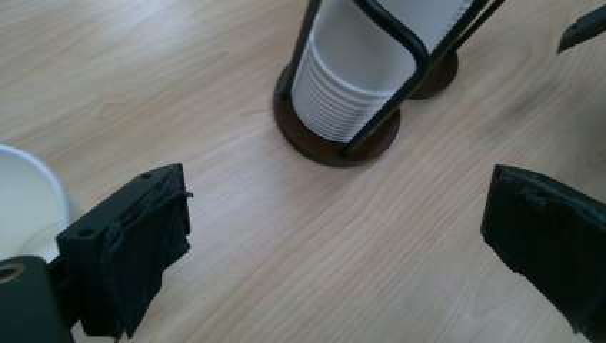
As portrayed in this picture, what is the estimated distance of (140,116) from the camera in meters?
0.229

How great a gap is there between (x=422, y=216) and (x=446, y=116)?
0.104 meters

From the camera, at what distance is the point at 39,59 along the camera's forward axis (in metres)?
0.230

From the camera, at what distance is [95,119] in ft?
0.727

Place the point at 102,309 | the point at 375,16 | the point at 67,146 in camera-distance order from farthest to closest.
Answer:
the point at 67,146, the point at 375,16, the point at 102,309

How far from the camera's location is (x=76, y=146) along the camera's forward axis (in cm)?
21.2

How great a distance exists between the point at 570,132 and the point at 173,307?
392mm

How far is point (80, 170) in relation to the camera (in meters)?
0.207

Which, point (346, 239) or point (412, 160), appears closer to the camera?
point (346, 239)

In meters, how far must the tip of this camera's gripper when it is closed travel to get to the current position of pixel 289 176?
0.123

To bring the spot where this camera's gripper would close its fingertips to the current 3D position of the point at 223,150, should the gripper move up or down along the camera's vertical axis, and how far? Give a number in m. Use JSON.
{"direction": "up", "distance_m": 0.023}

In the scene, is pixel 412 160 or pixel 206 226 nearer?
pixel 206 226

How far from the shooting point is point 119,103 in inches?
9.04

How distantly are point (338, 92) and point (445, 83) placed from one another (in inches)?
6.09

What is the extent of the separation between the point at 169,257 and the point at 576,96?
430mm

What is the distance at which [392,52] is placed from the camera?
0.516 ft

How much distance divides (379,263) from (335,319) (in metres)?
0.050

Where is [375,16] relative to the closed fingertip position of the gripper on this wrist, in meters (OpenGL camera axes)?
(0.020, 0.072, -0.014)

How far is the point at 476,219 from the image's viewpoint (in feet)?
0.832

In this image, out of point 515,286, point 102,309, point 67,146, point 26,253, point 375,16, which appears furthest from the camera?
point 515,286

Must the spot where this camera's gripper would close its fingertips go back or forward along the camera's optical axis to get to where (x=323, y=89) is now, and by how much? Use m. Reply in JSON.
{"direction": "forward", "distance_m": 0.081}

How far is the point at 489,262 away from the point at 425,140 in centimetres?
11.0

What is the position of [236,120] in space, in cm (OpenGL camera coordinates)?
(-5.2, 4.0, -24.3)

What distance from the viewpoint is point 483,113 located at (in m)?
0.298

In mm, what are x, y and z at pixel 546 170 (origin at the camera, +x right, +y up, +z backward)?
(227, 1, -287)

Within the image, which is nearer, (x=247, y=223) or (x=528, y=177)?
(x=528, y=177)

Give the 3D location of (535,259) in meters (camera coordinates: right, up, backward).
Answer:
(0.053, -0.020, -0.071)
